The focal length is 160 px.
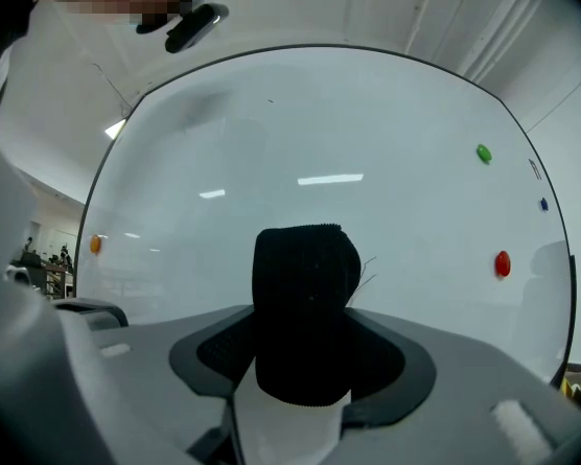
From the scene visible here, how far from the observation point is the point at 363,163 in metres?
0.14

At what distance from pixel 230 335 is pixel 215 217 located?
10.5 cm

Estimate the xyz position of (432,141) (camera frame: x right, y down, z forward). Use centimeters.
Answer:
(17.9, -11.6, 13.9)

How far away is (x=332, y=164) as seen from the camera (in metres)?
0.14

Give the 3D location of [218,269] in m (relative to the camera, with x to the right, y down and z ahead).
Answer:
(-0.063, 0.032, 0.131)

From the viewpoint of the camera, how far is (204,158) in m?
0.17

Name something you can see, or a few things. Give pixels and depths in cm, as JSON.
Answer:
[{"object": "whiteboard", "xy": [328, 142], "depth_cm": 15.1}, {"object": "eraser", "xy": [306, 309], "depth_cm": 9.2}]

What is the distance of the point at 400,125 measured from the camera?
14.9cm

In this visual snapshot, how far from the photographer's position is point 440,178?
0.13m

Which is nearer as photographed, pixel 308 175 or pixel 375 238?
pixel 375 238

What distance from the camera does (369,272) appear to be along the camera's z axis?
0.12 m

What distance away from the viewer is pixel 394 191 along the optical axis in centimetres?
12.9

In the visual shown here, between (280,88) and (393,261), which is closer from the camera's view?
(393,261)

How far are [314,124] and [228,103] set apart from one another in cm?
14.5

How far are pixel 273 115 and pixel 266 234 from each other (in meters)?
0.16

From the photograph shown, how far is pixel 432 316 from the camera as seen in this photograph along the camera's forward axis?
98mm

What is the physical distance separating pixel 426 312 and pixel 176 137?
371 mm

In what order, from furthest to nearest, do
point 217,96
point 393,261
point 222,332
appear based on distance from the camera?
point 217,96 → point 393,261 → point 222,332
